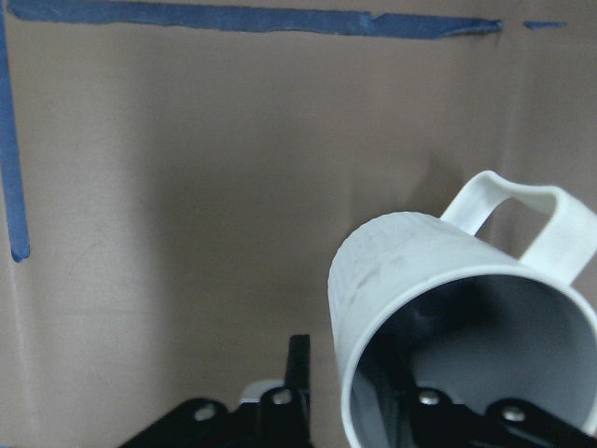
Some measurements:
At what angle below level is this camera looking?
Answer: 75 deg.
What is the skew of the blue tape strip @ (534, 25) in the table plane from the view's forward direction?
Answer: 89 deg.
